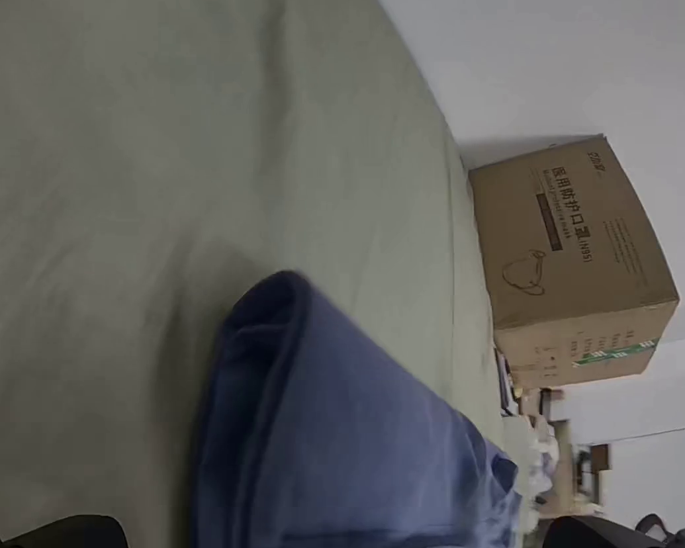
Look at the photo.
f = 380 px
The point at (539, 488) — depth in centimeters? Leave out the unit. 74
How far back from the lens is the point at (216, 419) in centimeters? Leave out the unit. 12
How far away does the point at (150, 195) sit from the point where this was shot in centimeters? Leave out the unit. 13
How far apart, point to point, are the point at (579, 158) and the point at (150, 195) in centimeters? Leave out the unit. 124
